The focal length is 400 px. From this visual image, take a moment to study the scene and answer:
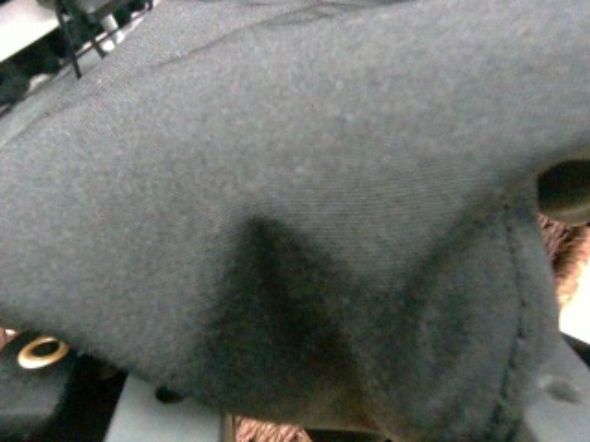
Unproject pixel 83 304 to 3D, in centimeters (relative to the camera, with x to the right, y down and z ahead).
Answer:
(-3.1, 1.2, 5.8)

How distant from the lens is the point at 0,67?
65.67 inches

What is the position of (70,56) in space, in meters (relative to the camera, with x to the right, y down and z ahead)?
(-0.969, -0.714, 1.681)

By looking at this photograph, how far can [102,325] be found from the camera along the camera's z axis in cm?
5.8

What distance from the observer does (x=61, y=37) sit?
5.519 feet

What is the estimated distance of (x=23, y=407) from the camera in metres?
0.054

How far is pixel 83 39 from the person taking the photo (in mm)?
1547

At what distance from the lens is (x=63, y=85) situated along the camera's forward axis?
5.903ft

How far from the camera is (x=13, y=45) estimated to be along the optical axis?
58.97 inches

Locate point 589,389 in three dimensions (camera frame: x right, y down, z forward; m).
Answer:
(0.045, 0.026, 0.063)

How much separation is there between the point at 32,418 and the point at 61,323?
0.013m

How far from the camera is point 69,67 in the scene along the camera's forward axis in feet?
6.075

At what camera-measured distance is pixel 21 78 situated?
1.754m
